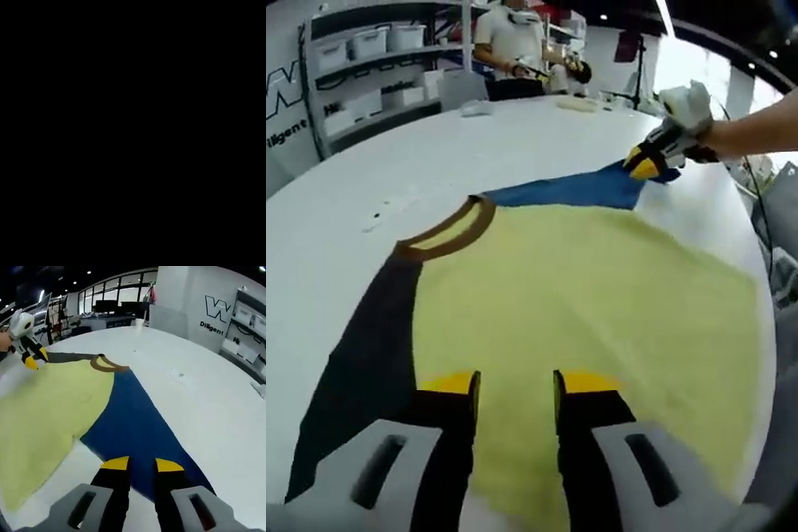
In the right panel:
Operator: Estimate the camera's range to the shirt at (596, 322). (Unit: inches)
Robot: 7.6 inches
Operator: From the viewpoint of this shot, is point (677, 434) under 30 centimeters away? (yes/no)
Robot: yes
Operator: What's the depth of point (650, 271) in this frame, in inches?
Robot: 9.4 inches
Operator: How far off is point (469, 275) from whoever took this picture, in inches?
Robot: 8.5 inches
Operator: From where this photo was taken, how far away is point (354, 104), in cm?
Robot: 119.2 centimeters
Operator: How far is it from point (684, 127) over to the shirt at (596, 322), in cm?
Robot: 30.2 centimeters
